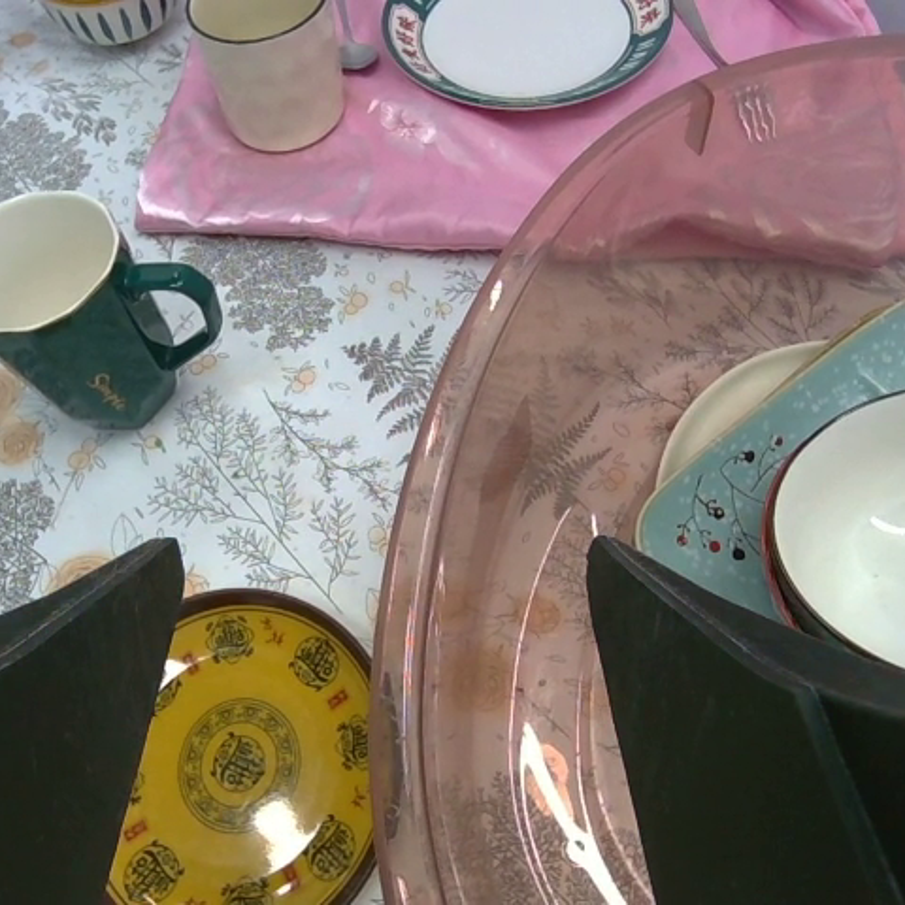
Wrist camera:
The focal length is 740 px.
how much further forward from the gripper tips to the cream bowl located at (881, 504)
Looks like 7.8cm.

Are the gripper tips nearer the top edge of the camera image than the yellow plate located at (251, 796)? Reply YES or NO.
YES.

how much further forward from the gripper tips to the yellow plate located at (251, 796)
Looks like 1.1cm.

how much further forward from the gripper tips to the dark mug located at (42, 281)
Looks like 19.8cm.

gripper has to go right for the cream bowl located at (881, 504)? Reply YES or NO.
YES.

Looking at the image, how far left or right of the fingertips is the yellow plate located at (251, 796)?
5.8cm to the left to line up with the yellow plate located at (251, 796).

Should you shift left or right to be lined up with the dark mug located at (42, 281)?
Should be left.

